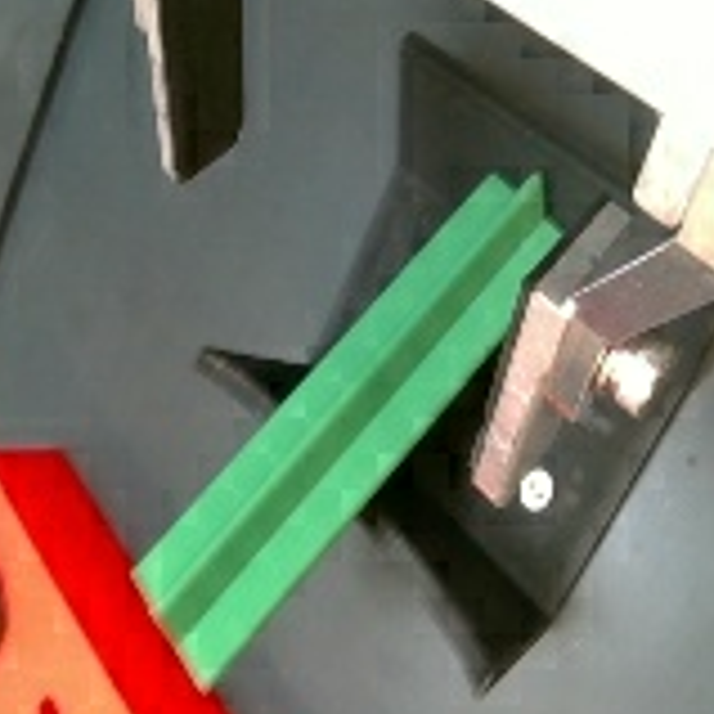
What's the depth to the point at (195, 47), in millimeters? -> The depth is 141 mm.
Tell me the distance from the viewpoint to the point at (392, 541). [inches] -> 8.4 in, roughly.
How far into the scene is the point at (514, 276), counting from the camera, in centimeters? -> 22.2 cm from the camera.
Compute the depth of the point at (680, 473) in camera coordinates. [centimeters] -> Close to 23.3 cm.
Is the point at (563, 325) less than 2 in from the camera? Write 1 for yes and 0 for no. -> 0
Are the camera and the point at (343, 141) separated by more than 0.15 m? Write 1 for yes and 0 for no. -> 1
